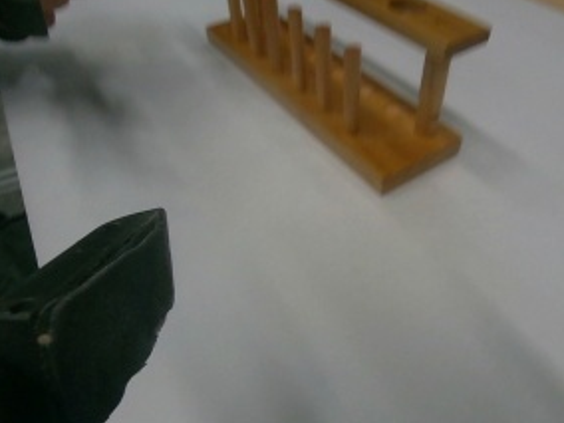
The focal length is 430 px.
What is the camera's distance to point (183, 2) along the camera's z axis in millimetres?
465

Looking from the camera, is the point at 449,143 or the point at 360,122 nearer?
the point at 449,143

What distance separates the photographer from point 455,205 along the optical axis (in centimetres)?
24.1

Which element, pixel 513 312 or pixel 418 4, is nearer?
pixel 513 312

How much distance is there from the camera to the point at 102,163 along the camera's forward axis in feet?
0.953

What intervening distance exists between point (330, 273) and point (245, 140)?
0.122 m

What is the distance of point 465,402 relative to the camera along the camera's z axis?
169 mm

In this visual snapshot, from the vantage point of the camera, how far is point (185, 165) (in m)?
0.283

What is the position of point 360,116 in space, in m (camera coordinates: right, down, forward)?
(0.053, -0.063, 0.282)

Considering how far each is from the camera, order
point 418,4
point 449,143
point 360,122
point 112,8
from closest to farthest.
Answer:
point 418,4 → point 449,143 → point 360,122 → point 112,8

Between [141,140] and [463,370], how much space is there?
0.796ft

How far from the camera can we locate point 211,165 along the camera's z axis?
28.1cm

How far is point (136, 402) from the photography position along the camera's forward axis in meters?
0.184

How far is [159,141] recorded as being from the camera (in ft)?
0.990

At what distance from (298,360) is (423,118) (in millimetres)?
157

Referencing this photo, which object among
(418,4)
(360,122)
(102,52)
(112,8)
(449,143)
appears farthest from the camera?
(112,8)

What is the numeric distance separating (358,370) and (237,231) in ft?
0.327

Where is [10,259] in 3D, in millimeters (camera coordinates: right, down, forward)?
(-161, 28, 282)

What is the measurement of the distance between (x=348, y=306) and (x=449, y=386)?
0.183 feet

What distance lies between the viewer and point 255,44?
1.083ft

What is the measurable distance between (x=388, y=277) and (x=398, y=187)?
2.57 inches

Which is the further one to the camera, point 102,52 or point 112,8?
point 112,8

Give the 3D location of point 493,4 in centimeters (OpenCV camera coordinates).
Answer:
(22.2, -21.8, 42.3)
